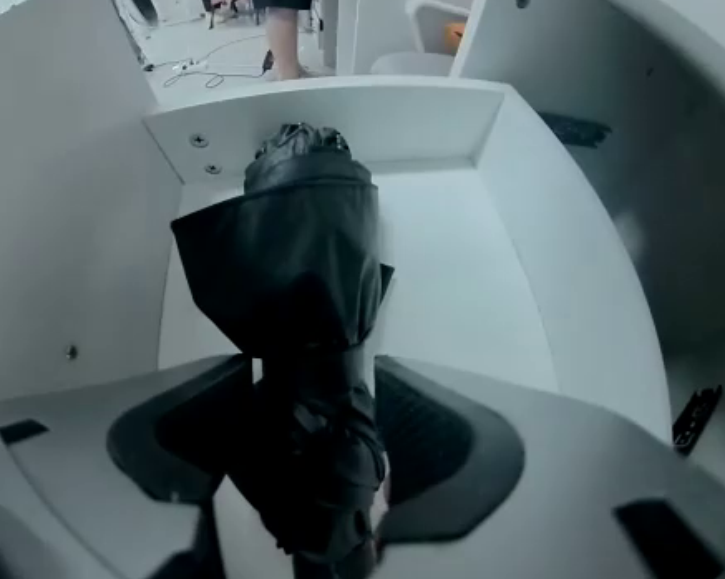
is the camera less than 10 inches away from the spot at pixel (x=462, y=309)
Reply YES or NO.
YES

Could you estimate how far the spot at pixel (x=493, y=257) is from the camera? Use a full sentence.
From where the picture was taken, the spot at pixel (x=493, y=257) is about 7.9 inches away.

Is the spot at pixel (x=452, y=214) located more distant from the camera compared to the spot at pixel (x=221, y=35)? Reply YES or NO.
NO

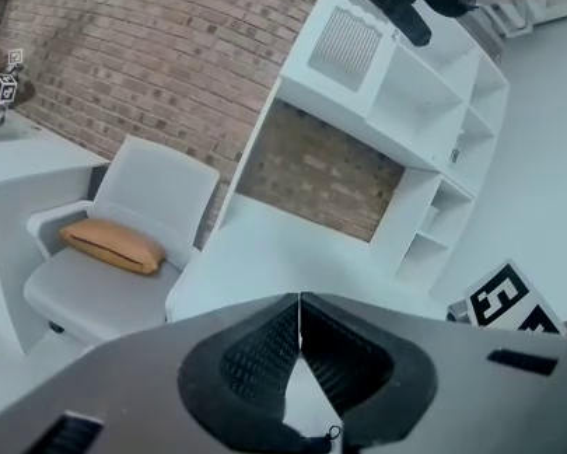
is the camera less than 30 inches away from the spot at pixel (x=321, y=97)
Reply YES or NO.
YES

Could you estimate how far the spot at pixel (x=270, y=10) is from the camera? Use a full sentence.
From where the picture was taken, the spot at pixel (x=270, y=10) is about 24.8 inches away.

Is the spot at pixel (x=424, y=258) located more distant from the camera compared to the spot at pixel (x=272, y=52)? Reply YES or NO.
YES

